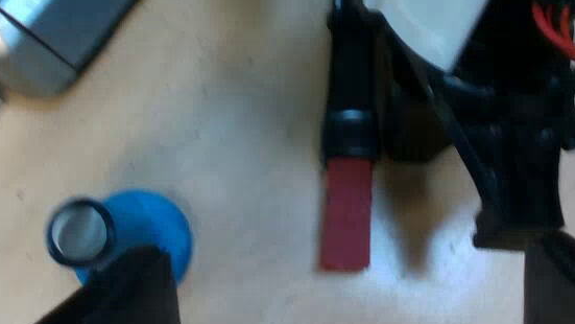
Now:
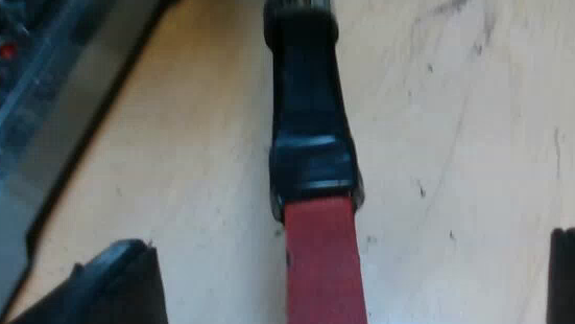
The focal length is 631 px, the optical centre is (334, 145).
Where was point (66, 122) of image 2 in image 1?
out of view
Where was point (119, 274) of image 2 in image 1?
on the gripper
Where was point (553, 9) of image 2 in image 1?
out of view
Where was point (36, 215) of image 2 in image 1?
out of view
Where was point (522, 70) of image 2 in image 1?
out of view
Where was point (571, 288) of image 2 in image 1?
on the gripper
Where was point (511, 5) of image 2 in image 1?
out of view
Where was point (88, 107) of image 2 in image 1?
out of view
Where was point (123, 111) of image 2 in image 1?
out of view
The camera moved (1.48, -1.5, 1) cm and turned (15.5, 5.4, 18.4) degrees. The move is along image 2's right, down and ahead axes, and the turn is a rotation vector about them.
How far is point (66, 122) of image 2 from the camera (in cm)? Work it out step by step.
Same point in image 1: out of view, so can't triangulate
Depth by eye ≈ 30.0 cm
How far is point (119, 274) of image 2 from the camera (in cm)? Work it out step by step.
Same point in image 1: it moves with the camera, so can't triangulate
Depth by eye ≈ 10.2 cm
